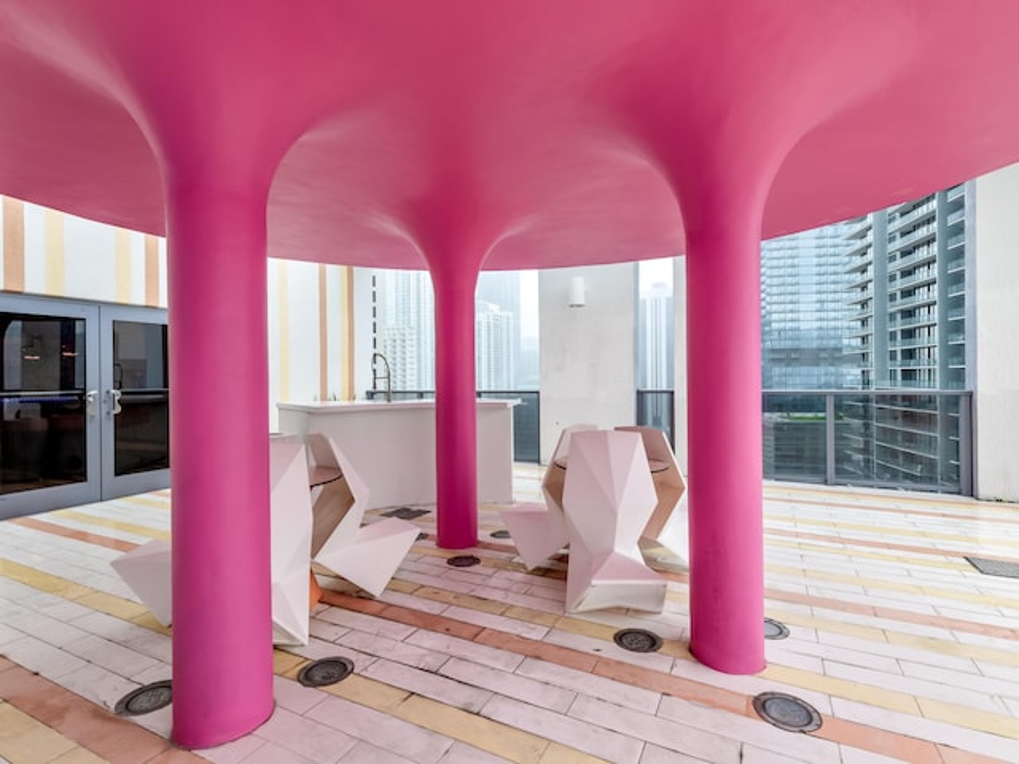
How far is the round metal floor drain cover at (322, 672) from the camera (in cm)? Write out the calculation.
Edges: (296, 678), (354, 665)
Physical size ≈ 26.5 cm
Size in pixels = √((354 − 296)² + (678 − 665)²) = 59 px
Focal length ≈ 510 px
Distance = focal length × physical size ÷ size in pixels = 510 × 26.5 ÷ 59 = 229.1 cm
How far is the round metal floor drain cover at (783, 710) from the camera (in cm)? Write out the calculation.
Edges: (752, 701), (822, 724)
Physical size ≈ 28.5 cm
Size in pixels = √((822 − 752)² + (724 − 701)²) = 74 px
Distance = focal length × physical size ÷ size in pixels = 510 × 28.5 ÷ 74 = 196.4 cm
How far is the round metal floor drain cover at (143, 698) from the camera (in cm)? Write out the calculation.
Edges: (114, 710), (172, 691)
Physical size ≈ 25.5 cm
Size in pixels = √((172 − 114)² + (710 − 691)²) = 61 px
Distance = focal length × physical size ÷ size in pixels = 510 × 25.5 ÷ 61 = 213.2 cm
